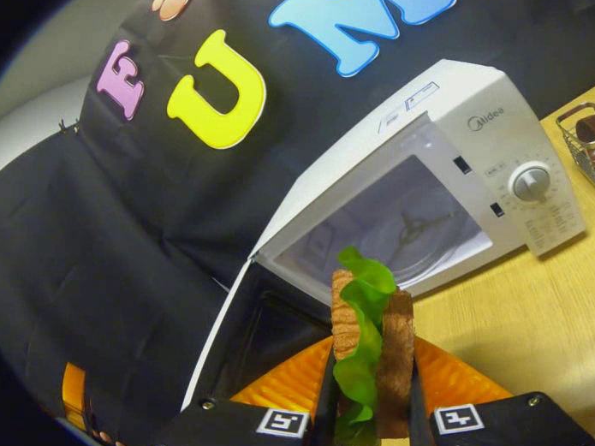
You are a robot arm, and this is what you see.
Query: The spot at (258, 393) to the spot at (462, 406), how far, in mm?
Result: Roughly 73mm in a straight line.
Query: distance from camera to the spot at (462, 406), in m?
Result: About 0.054m from the camera.
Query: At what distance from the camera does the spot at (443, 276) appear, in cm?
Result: About 31.8cm from the camera.
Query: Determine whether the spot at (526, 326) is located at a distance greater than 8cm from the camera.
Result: yes
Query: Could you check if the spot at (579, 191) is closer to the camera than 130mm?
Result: no
